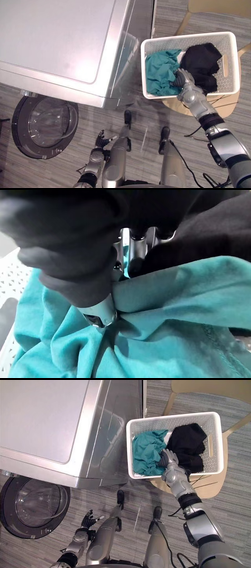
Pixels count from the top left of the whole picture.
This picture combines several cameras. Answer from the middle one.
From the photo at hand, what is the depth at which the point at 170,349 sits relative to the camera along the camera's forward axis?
89 mm

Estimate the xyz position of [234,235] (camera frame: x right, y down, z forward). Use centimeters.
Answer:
(8.7, -4.1, 9.1)

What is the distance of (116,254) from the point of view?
7.1 centimetres

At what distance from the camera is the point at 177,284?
0.254ft

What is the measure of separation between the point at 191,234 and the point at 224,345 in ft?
0.301

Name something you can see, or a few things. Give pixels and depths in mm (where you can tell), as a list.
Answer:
- black garment (203,228): 98 mm
- basket wall (11,279)
- teal garment (176,307): 82 mm

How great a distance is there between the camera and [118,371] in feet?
0.290

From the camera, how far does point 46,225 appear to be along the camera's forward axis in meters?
0.040

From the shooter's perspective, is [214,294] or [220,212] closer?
[214,294]

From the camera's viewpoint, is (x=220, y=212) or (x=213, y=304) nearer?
(x=213, y=304)

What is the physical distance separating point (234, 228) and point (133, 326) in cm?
11.3

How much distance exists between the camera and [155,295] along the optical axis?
0.081 meters

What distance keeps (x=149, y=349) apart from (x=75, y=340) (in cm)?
5.8

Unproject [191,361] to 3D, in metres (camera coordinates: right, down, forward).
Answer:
(0.052, 0.054, 0.089)

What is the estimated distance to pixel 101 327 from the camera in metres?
0.087

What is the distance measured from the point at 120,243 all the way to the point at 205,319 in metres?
0.085

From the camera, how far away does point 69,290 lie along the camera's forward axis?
2.48 inches
